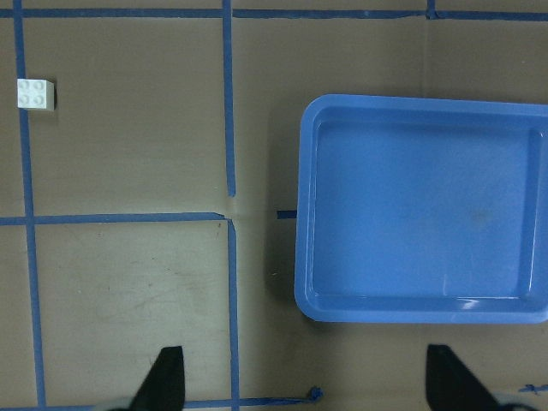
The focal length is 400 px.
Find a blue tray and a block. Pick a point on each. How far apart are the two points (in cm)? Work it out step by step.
Blue tray: pixel (423, 210), depth ≈ 45.8 cm
Block: pixel (35, 93), depth ≈ 42.2 cm
Gap in the image plane ≈ 44.4 cm
Depth gap = 45.8 - 42.2 = 3.6 cm
Total distance = √(gap in the image plane² + depth gap²) = √(44.4² + 3.6²) = 44.5 cm
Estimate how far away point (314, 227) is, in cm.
44.7
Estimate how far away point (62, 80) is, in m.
0.433
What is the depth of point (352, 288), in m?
0.462
